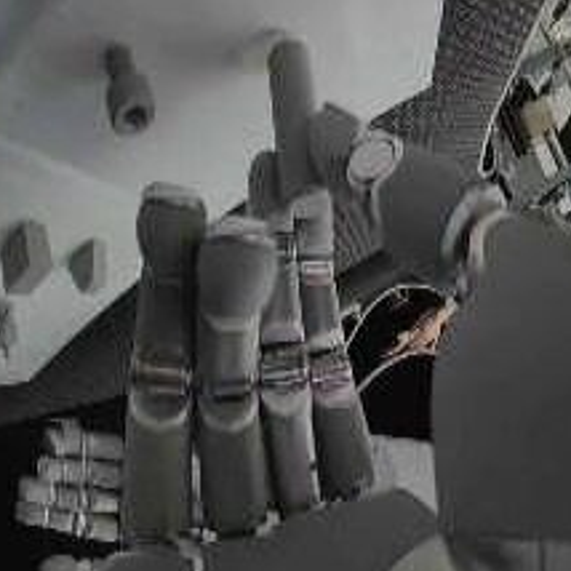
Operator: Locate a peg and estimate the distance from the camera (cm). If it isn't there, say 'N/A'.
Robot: column 129, row 89, 9 centimetres
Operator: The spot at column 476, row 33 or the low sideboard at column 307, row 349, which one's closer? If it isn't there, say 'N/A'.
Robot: N/A
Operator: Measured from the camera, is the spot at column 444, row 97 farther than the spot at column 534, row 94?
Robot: no
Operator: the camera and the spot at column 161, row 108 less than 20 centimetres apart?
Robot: yes
